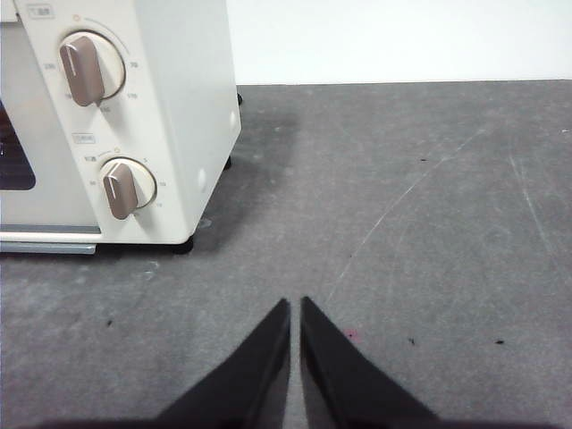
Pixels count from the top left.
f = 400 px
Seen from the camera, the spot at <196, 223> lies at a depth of 29.9 cm.
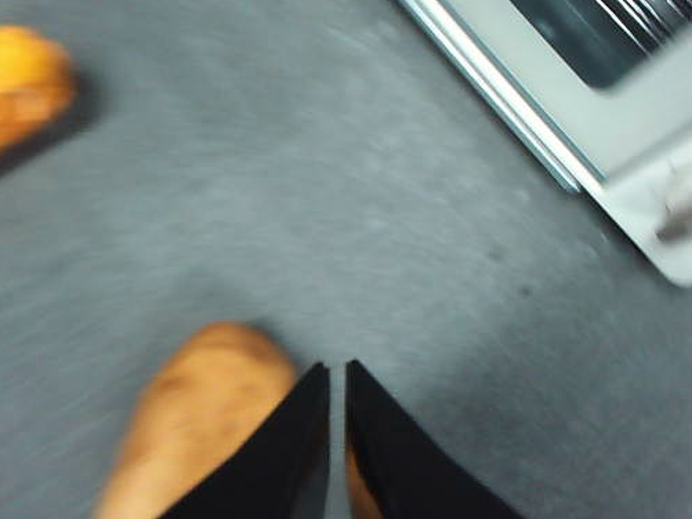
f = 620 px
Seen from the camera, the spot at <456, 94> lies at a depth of 35.7 cm.
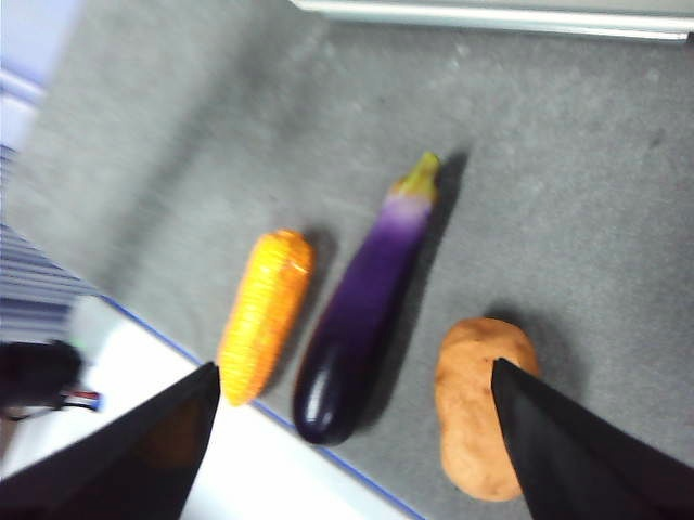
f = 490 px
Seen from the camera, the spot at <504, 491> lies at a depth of 23.7 cm.
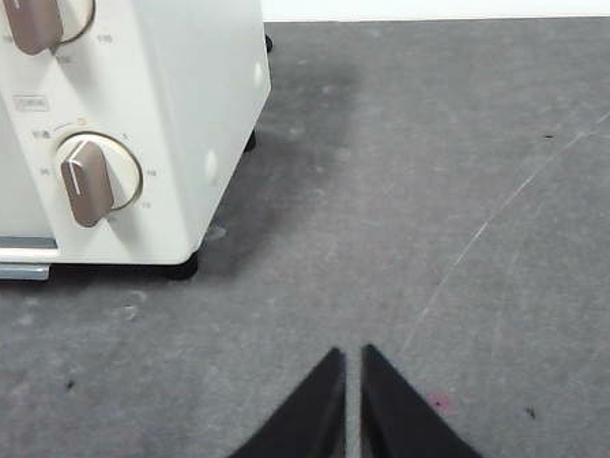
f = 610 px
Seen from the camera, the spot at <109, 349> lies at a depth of 29.2 cm.
